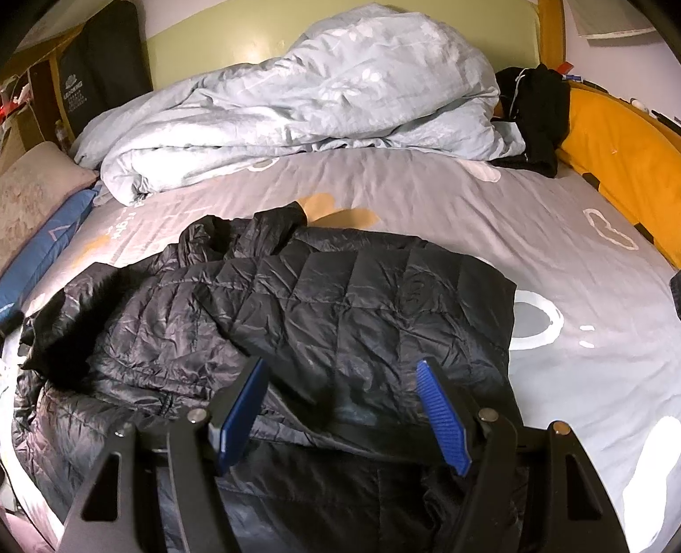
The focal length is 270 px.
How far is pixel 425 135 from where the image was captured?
48.5 centimetres

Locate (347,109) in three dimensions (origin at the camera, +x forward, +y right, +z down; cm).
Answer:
(45.4, 1.3, -32.3)

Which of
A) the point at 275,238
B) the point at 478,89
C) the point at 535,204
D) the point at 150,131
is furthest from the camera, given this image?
the point at 150,131

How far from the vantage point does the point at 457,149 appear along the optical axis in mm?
474

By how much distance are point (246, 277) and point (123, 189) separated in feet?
1.992

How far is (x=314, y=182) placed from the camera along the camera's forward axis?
0.456m

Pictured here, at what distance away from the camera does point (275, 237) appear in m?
0.294

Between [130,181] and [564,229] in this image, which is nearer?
[564,229]

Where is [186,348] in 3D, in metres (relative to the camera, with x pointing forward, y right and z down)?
(0.223, -0.147, 0.067)

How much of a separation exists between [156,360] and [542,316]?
1.240ft

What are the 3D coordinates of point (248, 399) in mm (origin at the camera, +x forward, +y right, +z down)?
(84, -32, 42)

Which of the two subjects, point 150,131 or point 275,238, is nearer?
point 275,238

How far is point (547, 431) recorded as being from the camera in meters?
0.060

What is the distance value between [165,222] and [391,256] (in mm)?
472

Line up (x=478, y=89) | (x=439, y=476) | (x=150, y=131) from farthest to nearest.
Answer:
1. (x=150, y=131)
2. (x=478, y=89)
3. (x=439, y=476)

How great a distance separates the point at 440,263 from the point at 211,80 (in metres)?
0.776

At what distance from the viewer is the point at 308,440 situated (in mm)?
141

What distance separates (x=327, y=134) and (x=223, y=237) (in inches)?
12.14

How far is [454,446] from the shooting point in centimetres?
6.6

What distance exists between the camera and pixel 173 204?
51.6 centimetres

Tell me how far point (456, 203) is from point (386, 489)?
365 millimetres

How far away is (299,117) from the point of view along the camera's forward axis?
1.559 feet

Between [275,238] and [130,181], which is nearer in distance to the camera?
[275,238]
